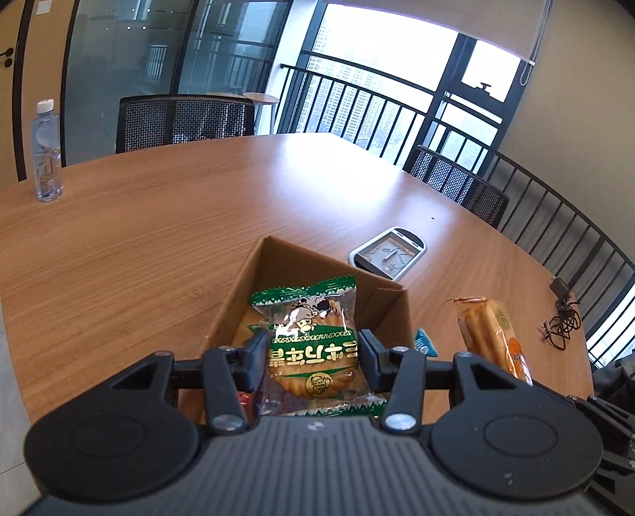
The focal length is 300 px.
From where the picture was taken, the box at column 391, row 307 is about 30.2 cm away.
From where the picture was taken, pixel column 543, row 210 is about 132.6 cm away.
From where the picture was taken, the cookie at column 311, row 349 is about 14.5 cm away.
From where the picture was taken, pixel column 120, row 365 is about 23.0 cm away.
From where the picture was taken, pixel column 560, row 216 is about 125.6 cm away.
